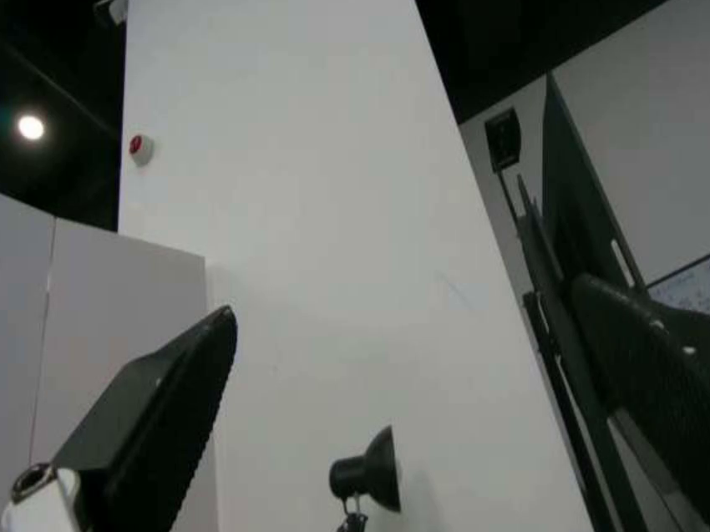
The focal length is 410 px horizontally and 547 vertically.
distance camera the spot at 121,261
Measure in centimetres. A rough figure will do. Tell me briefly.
Roughly 109 centimeters.
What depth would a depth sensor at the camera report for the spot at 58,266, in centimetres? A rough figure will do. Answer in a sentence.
It's 96 centimeters away.
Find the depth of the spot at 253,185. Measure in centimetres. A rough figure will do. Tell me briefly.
About 132 centimeters from the camera.
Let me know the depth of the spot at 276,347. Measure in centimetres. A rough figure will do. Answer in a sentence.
I'd say 113 centimeters.
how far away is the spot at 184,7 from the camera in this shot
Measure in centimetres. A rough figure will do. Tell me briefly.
176 centimeters or so.
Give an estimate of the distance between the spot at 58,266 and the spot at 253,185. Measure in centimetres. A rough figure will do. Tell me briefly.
Around 54 centimeters.
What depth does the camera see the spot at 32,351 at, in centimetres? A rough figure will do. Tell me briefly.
87 centimeters, roughly.
